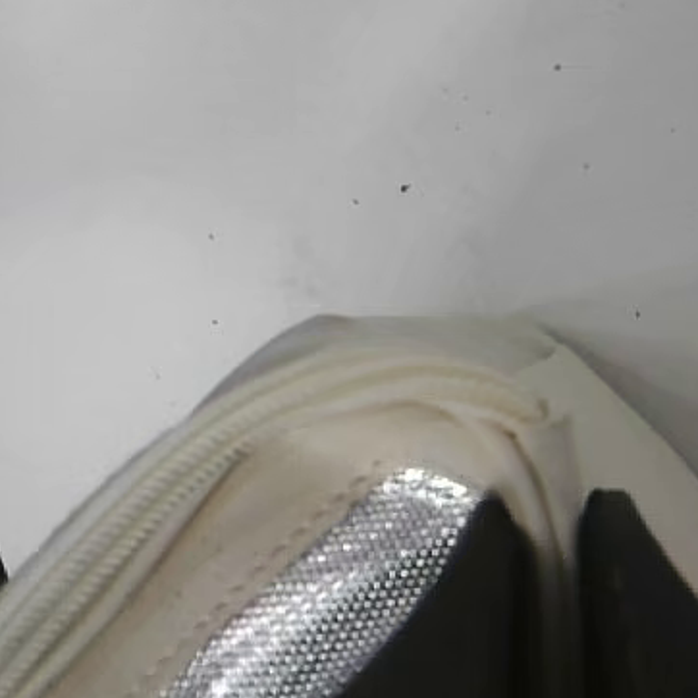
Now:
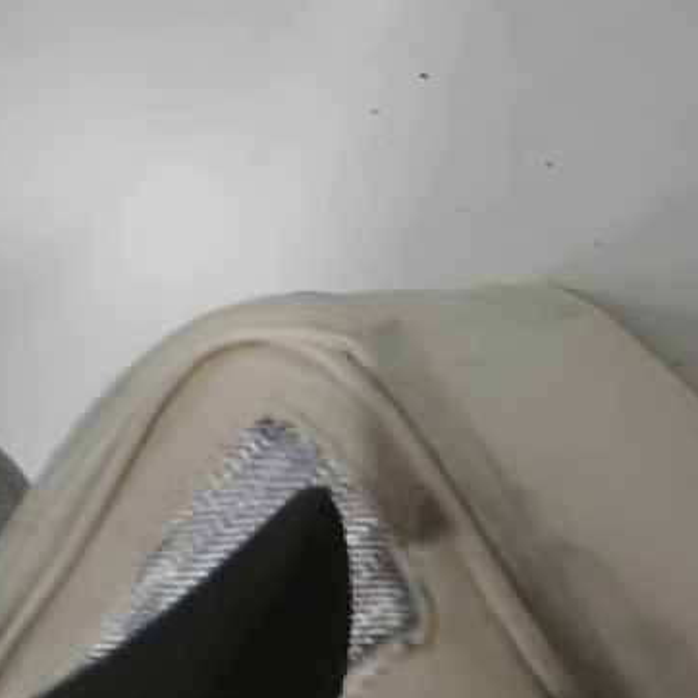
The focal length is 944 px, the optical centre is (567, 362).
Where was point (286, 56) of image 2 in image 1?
out of view
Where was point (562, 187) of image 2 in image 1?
[609, 130]
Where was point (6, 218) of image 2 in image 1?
out of view
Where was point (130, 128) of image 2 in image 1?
out of view
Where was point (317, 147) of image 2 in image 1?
[347, 2]
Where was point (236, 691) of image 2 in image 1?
on the gripper
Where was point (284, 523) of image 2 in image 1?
on the gripper
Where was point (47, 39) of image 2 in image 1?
out of view
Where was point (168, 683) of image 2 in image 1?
on the gripper
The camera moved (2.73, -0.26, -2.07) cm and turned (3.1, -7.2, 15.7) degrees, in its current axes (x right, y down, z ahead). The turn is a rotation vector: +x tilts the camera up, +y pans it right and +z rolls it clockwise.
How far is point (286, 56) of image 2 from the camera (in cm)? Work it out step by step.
Match in image 1: out of view, so can't triangulate
Depth: about 28.5 cm
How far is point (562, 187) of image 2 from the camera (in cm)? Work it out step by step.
Match in image 1: (609, 130)
Lens distortion: small
Corrected for the turn = (609, 130) rotated by (-3.1, 7.2, -15.7) degrees = (669, 162)
Disparity in x = 669 - 562 = 107 px
Pixels from centre = 669 - 567 = 102 px
Depth = (focal length * move right - pixels from centre * move ahead) / disparity = (944 * 2.73 - 102 * (-2.07)) / 107 = (2577.12 - (-211.14)) / 107 = 2788.26 / 107 = 26.1 cm
